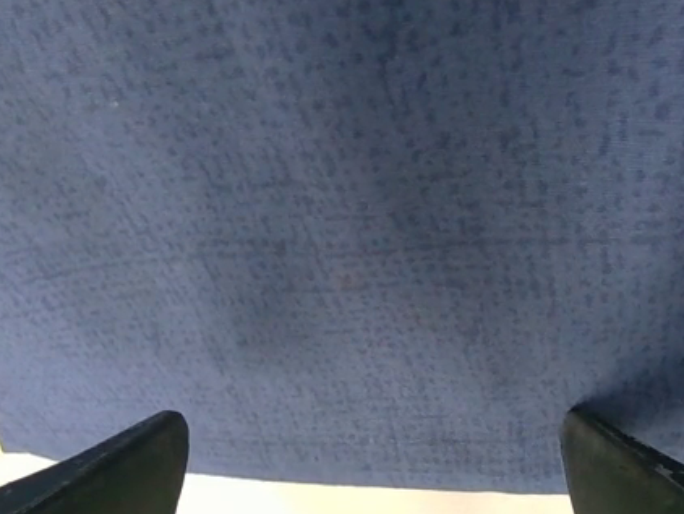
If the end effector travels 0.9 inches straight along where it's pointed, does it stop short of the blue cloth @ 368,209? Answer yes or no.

no

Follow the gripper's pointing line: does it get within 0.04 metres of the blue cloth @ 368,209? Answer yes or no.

no

